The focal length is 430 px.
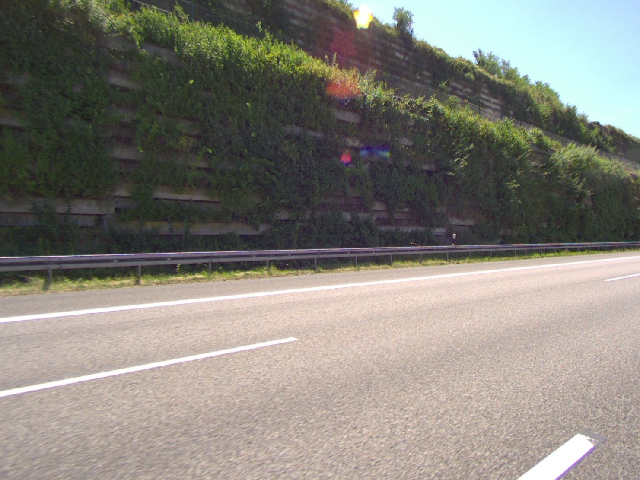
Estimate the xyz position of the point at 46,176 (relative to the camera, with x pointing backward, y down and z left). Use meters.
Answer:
(-13.14, -1.80, 8.03)

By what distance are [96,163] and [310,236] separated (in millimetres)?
8503

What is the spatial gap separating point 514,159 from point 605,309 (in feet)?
82.7

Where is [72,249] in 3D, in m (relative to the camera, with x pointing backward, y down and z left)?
(-13.37, 0.27, 7.40)

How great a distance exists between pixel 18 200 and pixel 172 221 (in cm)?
434

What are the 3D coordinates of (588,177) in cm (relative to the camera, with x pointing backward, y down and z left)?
(-3852, -556, -2511)

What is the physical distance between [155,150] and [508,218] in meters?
23.0

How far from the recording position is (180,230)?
1571 cm

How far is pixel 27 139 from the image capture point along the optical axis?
42.3ft

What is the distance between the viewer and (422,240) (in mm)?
23231

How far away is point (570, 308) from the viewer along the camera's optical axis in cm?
800

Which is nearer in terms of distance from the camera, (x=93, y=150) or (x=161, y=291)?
(x=161, y=291)

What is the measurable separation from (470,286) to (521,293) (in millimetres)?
1513

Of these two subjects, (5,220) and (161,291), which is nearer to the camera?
(161,291)

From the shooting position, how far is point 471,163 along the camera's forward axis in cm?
2694

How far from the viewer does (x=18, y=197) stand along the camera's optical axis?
42.1 ft

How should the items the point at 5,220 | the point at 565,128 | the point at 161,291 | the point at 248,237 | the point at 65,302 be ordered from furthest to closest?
the point at 565,128 > the point at 248,237 > the point at 5,220 > the point at 161,291 > the point at 65,302

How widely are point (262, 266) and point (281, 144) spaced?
5361 mm

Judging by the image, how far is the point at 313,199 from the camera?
18.5m

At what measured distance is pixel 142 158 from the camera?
15.0 metres

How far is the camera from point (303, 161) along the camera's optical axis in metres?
18.9

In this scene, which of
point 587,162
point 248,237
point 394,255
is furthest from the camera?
point 587,162

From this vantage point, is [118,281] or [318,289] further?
[118,281]
